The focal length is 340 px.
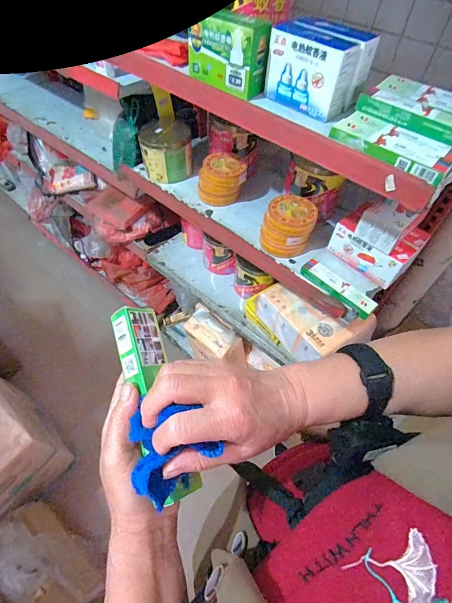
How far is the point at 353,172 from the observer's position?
49.8cm

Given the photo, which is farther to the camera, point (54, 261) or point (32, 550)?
point (54, 261)

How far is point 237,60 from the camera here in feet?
1.805

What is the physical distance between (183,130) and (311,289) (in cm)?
61.8

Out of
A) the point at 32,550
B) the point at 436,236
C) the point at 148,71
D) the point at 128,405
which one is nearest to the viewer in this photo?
the point at 128,405

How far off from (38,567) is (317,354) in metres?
0.948

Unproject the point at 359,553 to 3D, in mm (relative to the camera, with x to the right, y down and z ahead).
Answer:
(88, 166, 223)

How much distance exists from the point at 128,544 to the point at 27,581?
93.4 cm

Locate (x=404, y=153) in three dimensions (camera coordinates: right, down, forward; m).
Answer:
(0.242, -0.200, 0.458)

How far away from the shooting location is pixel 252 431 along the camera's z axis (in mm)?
250

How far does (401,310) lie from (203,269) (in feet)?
2.128

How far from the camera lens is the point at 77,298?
165.3 centimetres

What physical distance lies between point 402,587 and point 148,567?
18.8 cm

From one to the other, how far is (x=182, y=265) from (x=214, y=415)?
3.260ft

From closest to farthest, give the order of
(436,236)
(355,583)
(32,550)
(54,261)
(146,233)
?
(355,583) → (436,236) → (32,550) → (146,233) → (54,261)

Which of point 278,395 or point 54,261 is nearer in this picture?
point 278,395

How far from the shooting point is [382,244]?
66.4 centimetres

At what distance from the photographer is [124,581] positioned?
0.870ft

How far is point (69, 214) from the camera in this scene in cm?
147.4

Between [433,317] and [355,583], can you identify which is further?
[433,317]

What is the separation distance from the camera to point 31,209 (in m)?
1.712

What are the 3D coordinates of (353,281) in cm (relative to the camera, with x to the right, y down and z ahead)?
(28.1, -4.5, 74.5)

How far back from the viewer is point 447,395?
0.953ft
